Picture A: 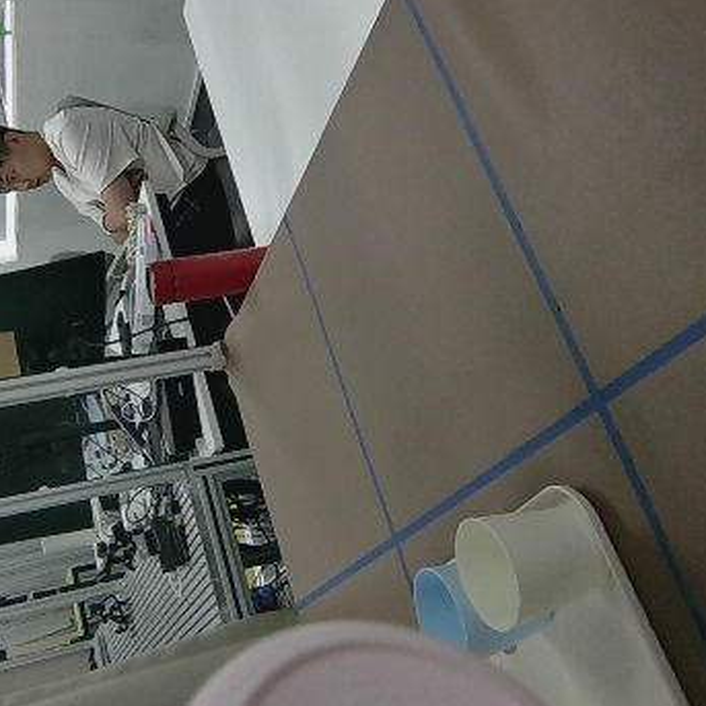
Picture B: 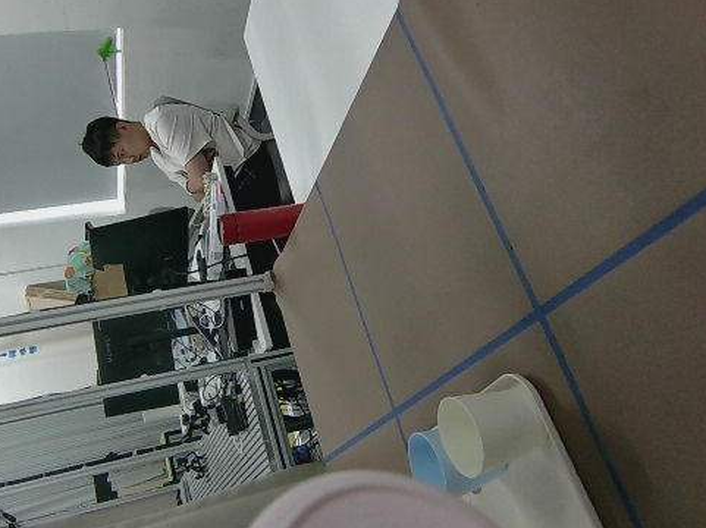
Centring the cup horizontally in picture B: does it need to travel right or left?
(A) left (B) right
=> A
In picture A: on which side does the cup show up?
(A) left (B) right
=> B
